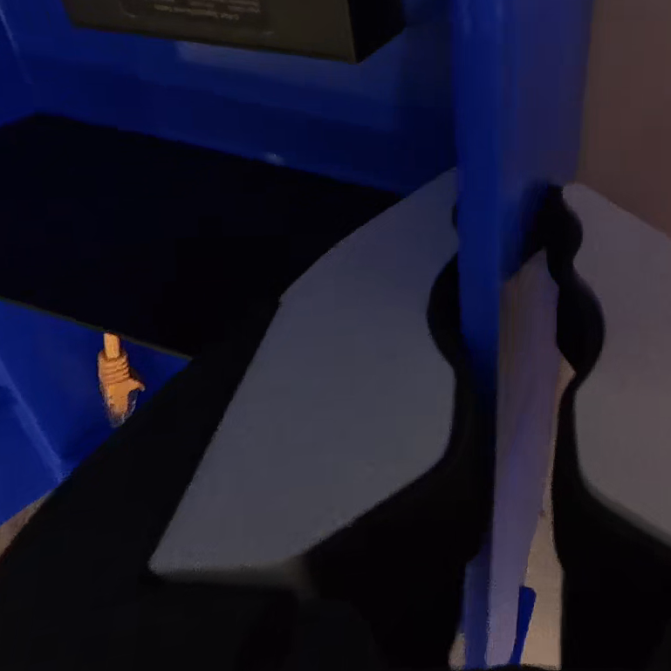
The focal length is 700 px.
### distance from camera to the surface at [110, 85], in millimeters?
229mm

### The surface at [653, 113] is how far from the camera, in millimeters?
153mm

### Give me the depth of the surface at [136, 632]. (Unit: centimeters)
6.7cm

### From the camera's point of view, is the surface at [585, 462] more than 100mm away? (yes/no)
No

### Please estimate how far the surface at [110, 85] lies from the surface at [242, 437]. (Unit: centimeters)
18.0cm

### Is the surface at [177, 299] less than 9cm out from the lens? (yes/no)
No

